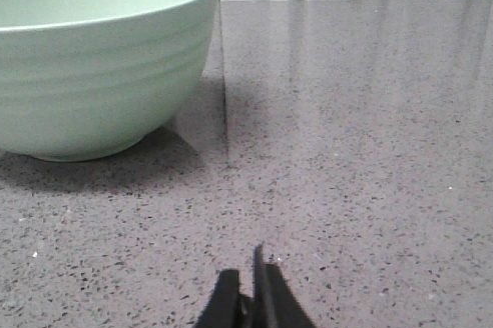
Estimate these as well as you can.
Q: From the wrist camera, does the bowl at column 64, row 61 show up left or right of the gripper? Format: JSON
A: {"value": "left"}
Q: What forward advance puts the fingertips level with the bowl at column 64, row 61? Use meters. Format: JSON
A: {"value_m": 0.13}
